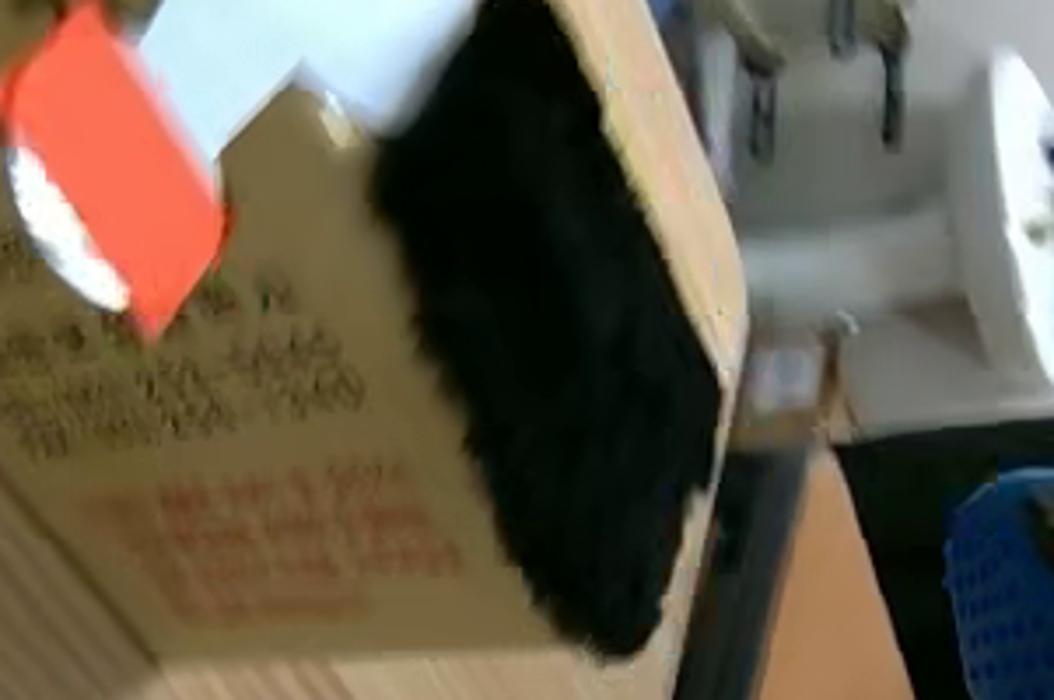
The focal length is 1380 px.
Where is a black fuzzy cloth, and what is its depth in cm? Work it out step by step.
Pixel: (551, 323)
Opposite edges: (449, 62), (664, 590)
Size in the image = √((664 - 449)² + (590 - 62)²) = 570 px
Physical size ≈ 9.4 cm
Depth = focal length × physical size / size in the image = 1380 × 9.4 / 570 = 22.8 cm
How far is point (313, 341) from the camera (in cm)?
20.3
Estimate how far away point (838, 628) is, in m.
0.748
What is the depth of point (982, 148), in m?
2.096
